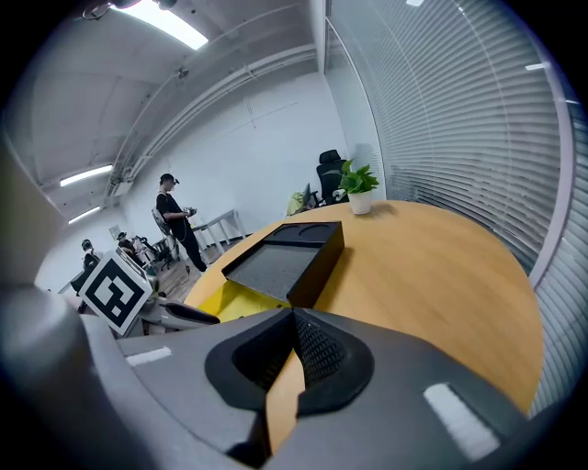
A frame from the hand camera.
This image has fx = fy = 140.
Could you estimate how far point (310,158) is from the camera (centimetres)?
211.0 cm.
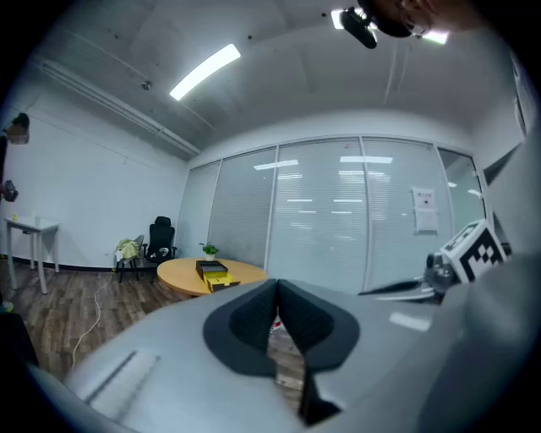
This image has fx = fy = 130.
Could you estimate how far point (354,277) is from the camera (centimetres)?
108.3 cm.
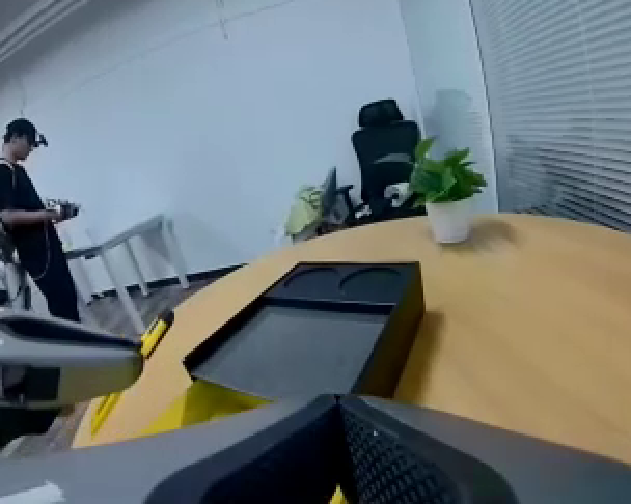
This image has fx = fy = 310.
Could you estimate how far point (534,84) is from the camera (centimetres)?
70.9 cm.
